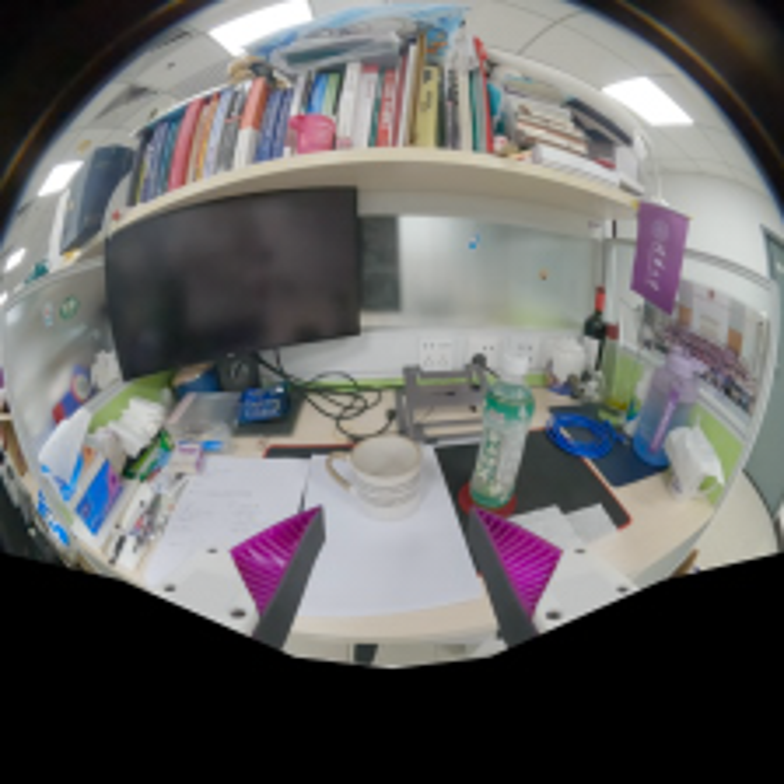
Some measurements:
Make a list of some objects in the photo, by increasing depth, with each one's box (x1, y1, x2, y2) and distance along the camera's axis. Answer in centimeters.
1. green plastic bottle: [469, 354, 536, 508]; 31.4 cm
2. white paper sheet: [298, 448, 480, 616]; 32.4 cm
3. white ceramic mug: [326, 434, 420, 522]; 34.4 cm
4. white paper sheet: [144, 455, 308, 588]; 40.6 cm
5. black desk mat: [550, 402, 665, 486]; 43.0 cm
6. black desk mat: [266, 430, 630, 528]; 44.5 cm
7. black computer monitor: [105, 189, 360, 378]; 49.8 cm
8. blue cable coil: [546, 413, 623, 458]; 51.1 cm

